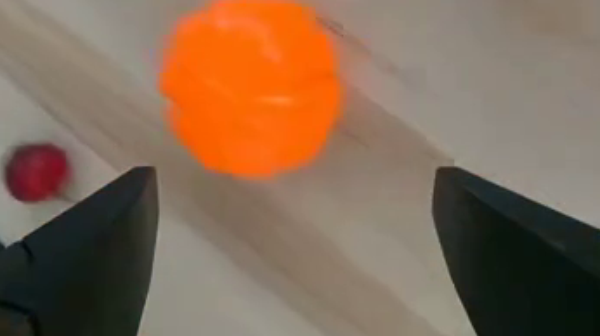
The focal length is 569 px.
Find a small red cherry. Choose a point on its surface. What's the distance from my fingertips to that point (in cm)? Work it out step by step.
Where the fingertips would meet: pixel (312, 192), depth ≈ 10.9 cm
Small red cherry: pixel (35, 174), depth ≈ 20.3 cm
Ahead = object depth − fingertip depth = 20.3 − 10.9 = 9.4 cm
Right of the fingertips ≈ -9.0 cm
Down from the fingertips ≈ 1.0 cm
Distance = √(ahead² + right² + down²) = √(9.4² + (-9.0)² + 1.0²) = 13.1 cm
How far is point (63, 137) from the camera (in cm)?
21.8
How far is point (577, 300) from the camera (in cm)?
6.8
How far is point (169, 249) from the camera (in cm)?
20.3
